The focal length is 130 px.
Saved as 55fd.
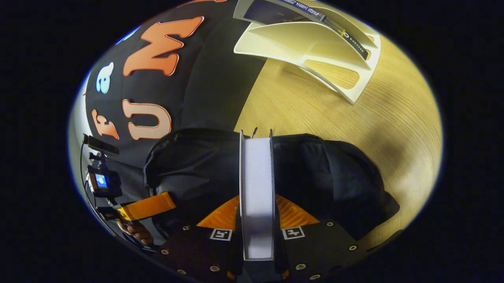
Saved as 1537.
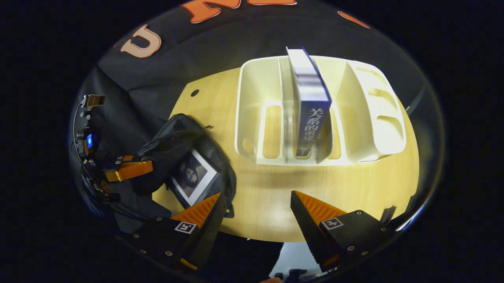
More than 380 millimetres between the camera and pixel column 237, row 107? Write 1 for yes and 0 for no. 0
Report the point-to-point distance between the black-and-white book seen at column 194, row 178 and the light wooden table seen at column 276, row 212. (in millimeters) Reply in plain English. Approximately 256 millimetres.
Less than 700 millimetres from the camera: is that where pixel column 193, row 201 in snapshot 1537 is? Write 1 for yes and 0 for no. 1
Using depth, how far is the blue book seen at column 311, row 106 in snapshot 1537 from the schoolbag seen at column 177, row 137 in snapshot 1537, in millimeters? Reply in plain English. About 272 millimetres, straight-line.
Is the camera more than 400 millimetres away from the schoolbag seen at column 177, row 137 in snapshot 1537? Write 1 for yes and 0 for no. 0
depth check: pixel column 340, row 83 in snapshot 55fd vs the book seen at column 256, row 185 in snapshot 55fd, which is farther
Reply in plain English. My answer is pixel column 340, row 83 in snapshot 55fd.
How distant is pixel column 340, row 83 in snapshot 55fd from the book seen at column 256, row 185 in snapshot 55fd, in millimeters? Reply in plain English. About 229 millimetres.
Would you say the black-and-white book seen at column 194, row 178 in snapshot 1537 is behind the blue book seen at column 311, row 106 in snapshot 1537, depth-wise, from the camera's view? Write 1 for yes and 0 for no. 1
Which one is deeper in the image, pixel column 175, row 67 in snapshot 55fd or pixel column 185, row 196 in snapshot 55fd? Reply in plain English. Looks like pixel column 175, row 67 in snapshot 55fd.
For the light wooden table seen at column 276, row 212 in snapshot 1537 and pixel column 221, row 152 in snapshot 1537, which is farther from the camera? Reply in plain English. The more distant is pixel column 221, row 152 in snapshot 1537.
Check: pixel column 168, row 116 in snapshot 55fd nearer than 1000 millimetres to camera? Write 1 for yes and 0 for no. 1
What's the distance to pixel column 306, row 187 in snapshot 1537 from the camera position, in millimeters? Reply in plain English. Approximately 269 millimetres.
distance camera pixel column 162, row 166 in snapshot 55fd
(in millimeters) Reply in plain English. About 132 millimetres.
